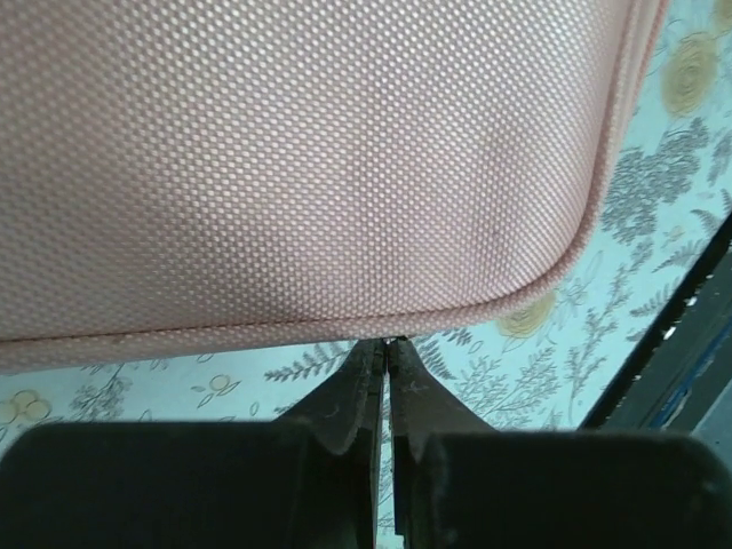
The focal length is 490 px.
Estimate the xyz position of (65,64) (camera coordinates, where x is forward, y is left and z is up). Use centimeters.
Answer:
(7.5, 4.4, 3.1)

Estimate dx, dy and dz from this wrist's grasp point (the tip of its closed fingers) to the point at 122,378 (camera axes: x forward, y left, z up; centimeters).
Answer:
(3.9, 9.7, -1.9)

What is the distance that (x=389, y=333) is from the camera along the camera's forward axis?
0.109 meters

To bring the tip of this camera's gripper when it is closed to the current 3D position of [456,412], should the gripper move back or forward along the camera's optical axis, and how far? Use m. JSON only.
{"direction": "back", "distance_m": 0.064}

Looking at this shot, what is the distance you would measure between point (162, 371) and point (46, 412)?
0.133 ft

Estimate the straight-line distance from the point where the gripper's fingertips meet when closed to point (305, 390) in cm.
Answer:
8.8

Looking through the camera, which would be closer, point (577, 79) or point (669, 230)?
point (577, 79)

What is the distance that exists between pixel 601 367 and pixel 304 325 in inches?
10.80

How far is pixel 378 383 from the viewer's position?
0.104 metres

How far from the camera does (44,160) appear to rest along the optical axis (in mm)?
76

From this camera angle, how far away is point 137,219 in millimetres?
83

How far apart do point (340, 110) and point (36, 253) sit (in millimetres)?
55

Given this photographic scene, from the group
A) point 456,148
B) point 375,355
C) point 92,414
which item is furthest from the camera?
point 92,414

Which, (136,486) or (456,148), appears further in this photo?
(456,148)

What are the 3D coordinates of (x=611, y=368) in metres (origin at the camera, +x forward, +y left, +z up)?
(0.318, -0.164, -0.063)

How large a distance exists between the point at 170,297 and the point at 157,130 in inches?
1.13

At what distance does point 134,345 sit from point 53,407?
12.1cm

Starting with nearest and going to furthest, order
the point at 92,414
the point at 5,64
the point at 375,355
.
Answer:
the point at 5,64 < the point at 375,355 < the point at 92,414

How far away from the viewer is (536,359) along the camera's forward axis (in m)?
0.283

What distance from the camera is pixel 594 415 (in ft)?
1.091

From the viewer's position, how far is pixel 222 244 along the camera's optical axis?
0.292 ft

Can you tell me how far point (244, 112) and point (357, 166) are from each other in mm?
22

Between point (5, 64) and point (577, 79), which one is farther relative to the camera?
point (577, 79)

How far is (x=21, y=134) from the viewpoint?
75mm

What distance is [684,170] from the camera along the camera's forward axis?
27.4 cm

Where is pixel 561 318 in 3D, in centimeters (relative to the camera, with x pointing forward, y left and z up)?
(27.8, -11.3, -2.5)

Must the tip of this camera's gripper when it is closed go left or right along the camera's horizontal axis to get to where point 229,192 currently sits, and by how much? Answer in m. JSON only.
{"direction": "left", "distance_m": 0.030}
